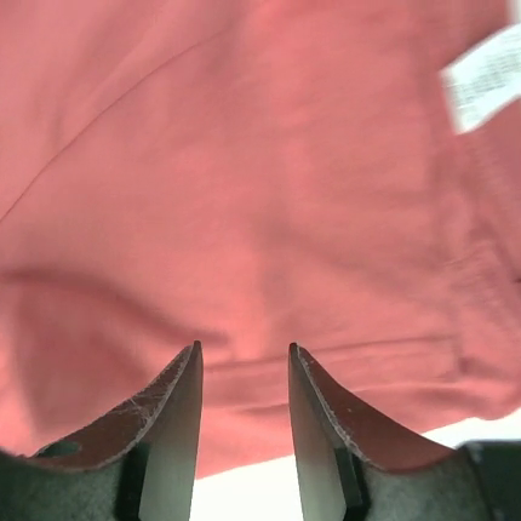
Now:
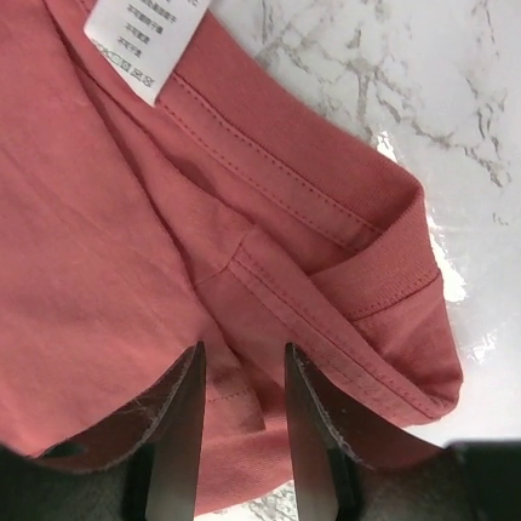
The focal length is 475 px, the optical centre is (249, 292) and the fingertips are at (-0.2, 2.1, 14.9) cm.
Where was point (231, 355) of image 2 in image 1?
[448, 324]
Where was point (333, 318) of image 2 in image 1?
out of view
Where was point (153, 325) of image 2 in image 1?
[400, 286]
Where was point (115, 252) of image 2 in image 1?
[391, 224]
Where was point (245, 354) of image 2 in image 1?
[459, 325]
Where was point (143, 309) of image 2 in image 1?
[398, 273]
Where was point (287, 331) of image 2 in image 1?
[493, 316]
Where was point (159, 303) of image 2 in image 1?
[408, 270]
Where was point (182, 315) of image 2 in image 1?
[422, 283]
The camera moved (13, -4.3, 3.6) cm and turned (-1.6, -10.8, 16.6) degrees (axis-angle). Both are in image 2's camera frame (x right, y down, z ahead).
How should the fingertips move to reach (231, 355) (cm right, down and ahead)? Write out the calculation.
Same point in image 1: (448, 324)
Lens distortion: small
Without the rotation = (448, 324) rotated by (1.6, 10.8, -16.6) degrees = (562, 235)
Disparity in x = 562 - 231 = 331 px
Pixels from centre = 562 - 249 = 313 px
Depth = (focal length * move right - pixels from centre * move ahead) / disparity = (475 * 13 - 313 * 3.6) / 331 = (6175 - 1126.8) / 331 = 5048.2 / 331 = 15.3 cm
Right of the camera = (x - centre x) * depth / focal length = (231 - 249) * 15.3 / 475 = -0.6 cm
Down from the camera = (y - centre y) * depth / focal length = (355 - 292) * 15.3 / 475 = 2.0 cm
From the fingertips = (right, down, depth) - fingertips = (-0.6, 2.0, 15.3) - (-0.2, 2.1, 14.9) = (-0.4, -0.1, 0.4) cm
Between the fingers? yes
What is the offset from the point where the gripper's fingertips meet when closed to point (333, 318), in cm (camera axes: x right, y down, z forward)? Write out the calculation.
Same point in image 1: out of view, so can't triangulate
Estimated depth ~ 14.4 cm
Right of the camera = (x - centre x) * depth / focal length = (333 - 249) * 14.4 / 475 = 2.5 cm
Down from the camera = (y - centre y) * depth / focal length = (318 - 292) * 14.4 / 475 = 0.8 cm
From the fingertips = (right, down, depth) - fingertips = (2.5, 0.8, 14.4) - (-0.2, 2.1, 14.9) = (2.7, -1.3, -0.5) cm
Between the fingers? maybe
